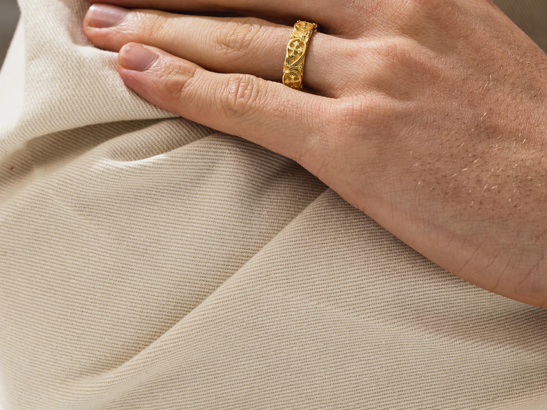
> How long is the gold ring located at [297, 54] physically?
20 mm
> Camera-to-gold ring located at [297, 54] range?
278 mm
